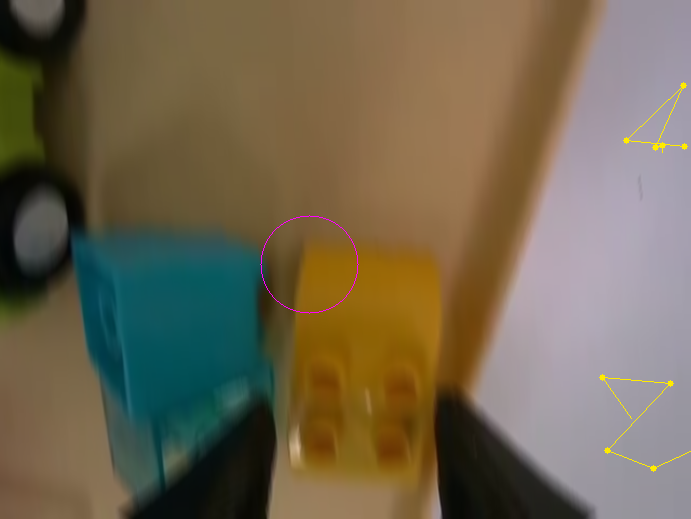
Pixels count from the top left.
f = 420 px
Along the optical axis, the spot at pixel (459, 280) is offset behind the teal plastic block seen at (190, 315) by 2.1 centimeters.
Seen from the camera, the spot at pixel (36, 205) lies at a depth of 8.8 centimeters.
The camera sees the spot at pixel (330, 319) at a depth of 9.3 centimeters.
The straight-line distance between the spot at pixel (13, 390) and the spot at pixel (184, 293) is 8.4 centimeters.
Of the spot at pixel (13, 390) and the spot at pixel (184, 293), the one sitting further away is the spot at pixel (13, 390).
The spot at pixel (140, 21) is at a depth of 9.3 centimeters.
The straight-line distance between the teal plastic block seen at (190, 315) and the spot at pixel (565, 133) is 9.4 centimeters.
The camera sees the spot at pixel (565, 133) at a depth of 9.9 centimeters.
